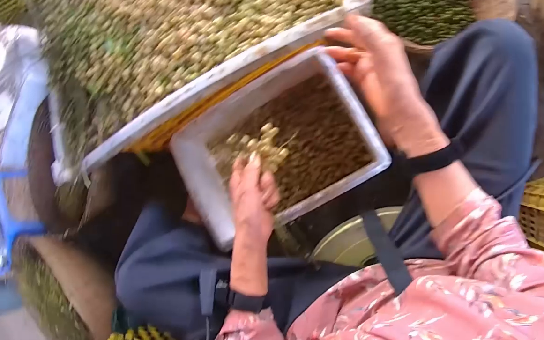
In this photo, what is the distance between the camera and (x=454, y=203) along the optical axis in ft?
0.946

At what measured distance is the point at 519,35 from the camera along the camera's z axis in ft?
0.776

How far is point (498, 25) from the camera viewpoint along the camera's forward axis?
243 mm

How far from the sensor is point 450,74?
1.035ft

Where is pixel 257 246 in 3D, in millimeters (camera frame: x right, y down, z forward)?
(-23, 107, 397)

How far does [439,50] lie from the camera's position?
1.072 feet

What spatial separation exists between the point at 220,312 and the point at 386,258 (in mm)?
243

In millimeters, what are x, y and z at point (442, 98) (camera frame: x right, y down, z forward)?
(234, -97, 338)

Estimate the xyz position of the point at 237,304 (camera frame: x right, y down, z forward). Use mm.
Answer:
(-54, 185, 365)

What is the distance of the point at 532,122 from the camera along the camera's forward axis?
0.262 meters

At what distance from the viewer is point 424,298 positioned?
250 millimetres

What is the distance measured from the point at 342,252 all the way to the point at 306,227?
12.39 inches

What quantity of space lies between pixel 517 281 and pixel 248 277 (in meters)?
0.320

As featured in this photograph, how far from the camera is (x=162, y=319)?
0.401 meters

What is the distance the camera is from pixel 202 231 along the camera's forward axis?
2.111 feet

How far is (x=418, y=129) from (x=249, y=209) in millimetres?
240
